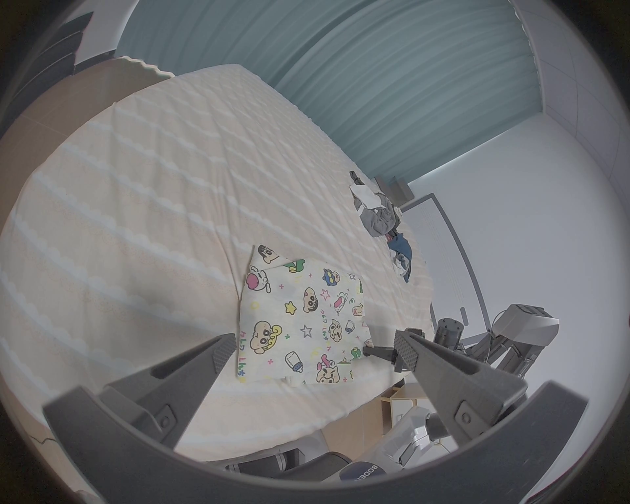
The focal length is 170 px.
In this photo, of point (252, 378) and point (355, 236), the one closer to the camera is point (252, 378).
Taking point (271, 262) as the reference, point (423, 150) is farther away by 45 inches.
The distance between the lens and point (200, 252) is 9 inches.
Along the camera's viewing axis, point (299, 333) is 10 inches out.
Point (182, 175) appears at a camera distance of 10 inches.
